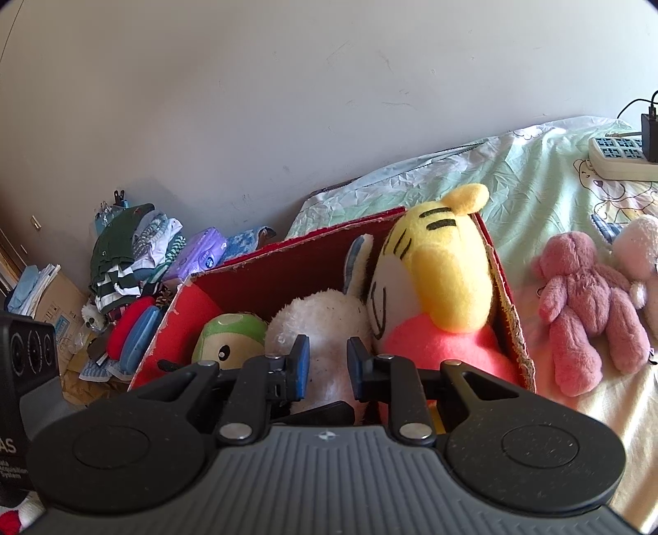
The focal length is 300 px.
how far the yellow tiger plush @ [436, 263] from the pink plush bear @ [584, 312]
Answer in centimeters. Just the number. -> 17.4
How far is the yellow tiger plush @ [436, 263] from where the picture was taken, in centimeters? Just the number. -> 13.1
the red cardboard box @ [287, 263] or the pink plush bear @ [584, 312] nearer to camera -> pink plush bear
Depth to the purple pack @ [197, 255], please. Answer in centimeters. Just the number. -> 62.1
